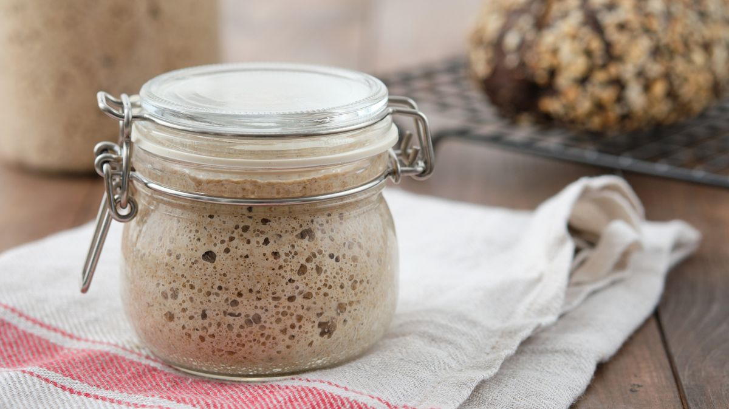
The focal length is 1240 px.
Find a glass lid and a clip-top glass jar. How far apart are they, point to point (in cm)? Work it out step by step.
Glass lid: pixel (263, 99), depth ≈ 46.9 cm
Clip-top glass jar: pixel (256, 213), depth ≈ 45.2 cm
Offset across the image ≈ 4.3 cm
Depth offset = 46.9 − 45.2 = 1.7 cm
Total distance = √(offset across the image² + depth offset²) = √(4.3² + 1.7²) = 4.6 cm
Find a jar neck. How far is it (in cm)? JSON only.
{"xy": [262, 161], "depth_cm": 44.4}
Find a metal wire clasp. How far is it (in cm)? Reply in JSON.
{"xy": [121, 170], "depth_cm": 46.8}
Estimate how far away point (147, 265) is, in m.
0.467
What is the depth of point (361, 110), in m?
0.460
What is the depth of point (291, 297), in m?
0.454
